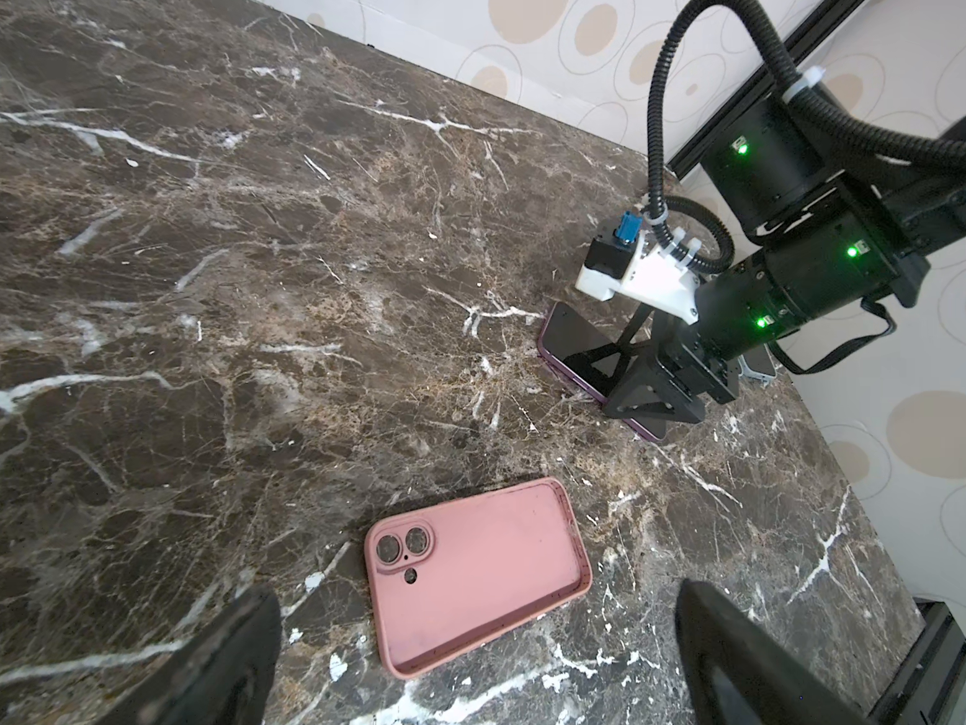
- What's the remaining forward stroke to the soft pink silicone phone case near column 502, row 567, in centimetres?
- about 12.3 cm
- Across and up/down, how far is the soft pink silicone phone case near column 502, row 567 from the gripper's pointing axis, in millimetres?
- right: 18 mm, then down: 134 mm
